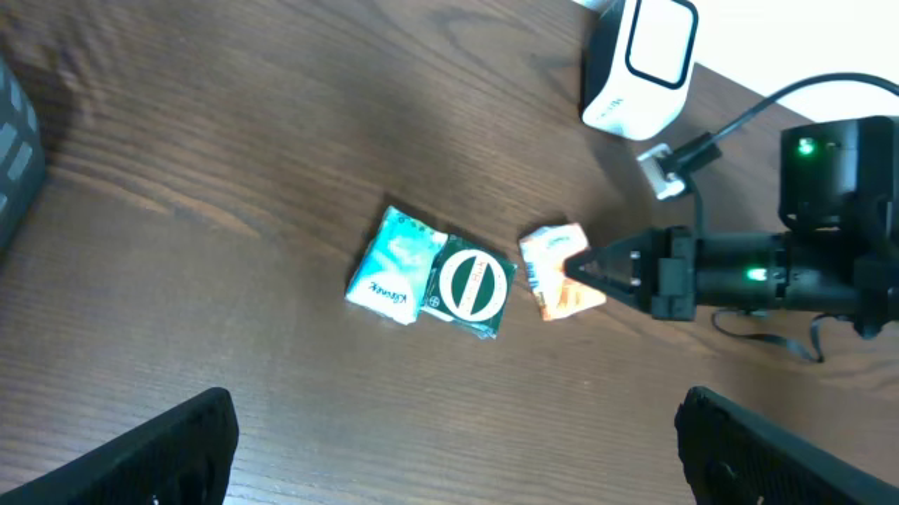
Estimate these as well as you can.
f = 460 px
How far forward along the gripper's pointing direction does the yellow snack packet sit relative to the gripper's fingertips? Tell me briefly.
Answer:
28.8 centimeters ahead.
Should the end effector go left or right so it's aligned with the yellow snack packet? Answer in a sentence.
Answer:
The answer is right.
